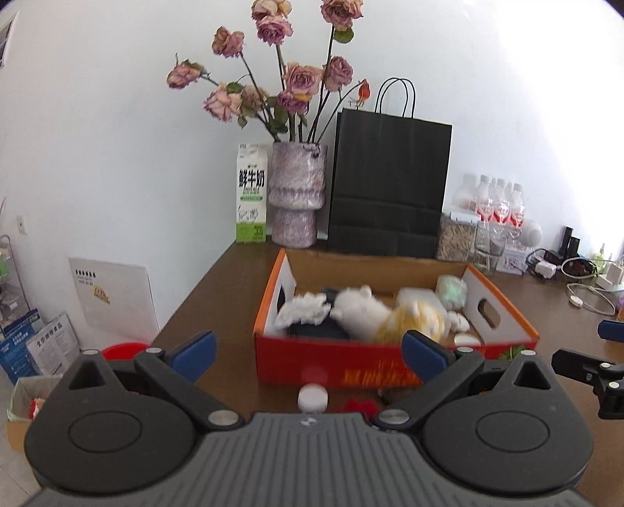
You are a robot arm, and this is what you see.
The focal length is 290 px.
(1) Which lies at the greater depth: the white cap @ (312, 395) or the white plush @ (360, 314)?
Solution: Probably the white plush.
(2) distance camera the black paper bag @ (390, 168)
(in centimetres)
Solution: It's about 60.8 centimetres away.
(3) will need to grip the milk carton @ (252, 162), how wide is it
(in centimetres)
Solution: I'd say 7.1 centimetres.
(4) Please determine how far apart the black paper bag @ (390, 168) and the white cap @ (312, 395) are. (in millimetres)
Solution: Roughly 511 millimetres in a straight line.
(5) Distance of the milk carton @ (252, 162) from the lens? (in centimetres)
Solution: About 63.5 centimetres from the camera.
